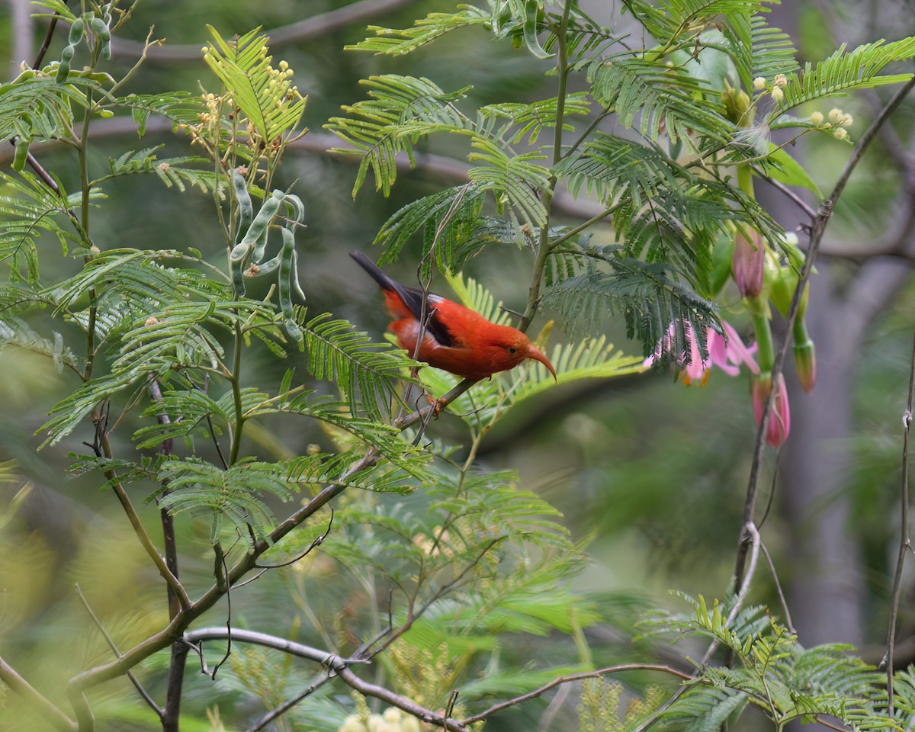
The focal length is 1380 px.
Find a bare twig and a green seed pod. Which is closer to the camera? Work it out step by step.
Bare twig: at (575, 678), depth ≈ 83.8 cm
Green seed pod: at (287, 284), depth ≈ 71.8 cm
Comparison: 71.8 < 83.8
Answer: green seed pod
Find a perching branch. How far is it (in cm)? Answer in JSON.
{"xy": [232, 573], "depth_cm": 76.0}
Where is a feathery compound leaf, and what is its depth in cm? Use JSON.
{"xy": [633, 300], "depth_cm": 81.4}
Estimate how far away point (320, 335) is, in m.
0.75
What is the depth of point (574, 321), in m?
0.82
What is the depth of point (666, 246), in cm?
85.8
